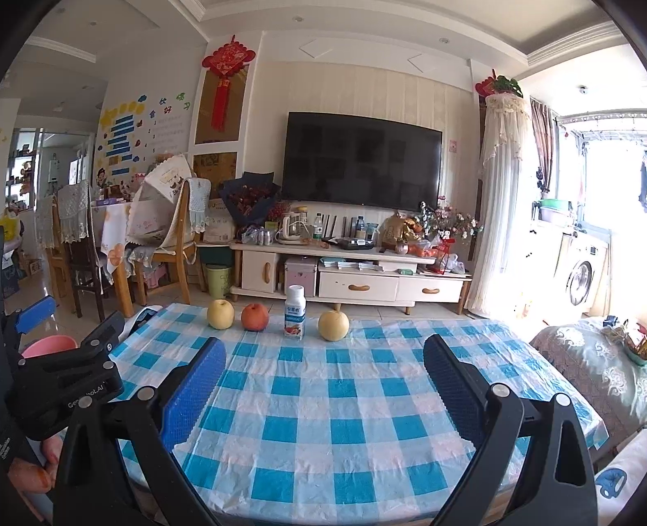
Q1. Pixel <216, 199> is how far from the camera?
A1. 1.83 m

Q2. Work out how far pixel <334, 412> is from the camera's viewpoint.
A2. 0.39 m

Q3. How far is pixel <475, 110> from where the picture was taken?
A3. 1.64 m

Q4. What's the range from the camera to pixel <365, 109>?
A4. 1.71 m

Q5. depth of pixel <302, 67>
A5. 1.61 m

Q6. i need the depth for pixel <296, 201>
A6. 1.89 m

Q7. Quick one: depth of pixel <298, 264>?
A7. 1.68 m

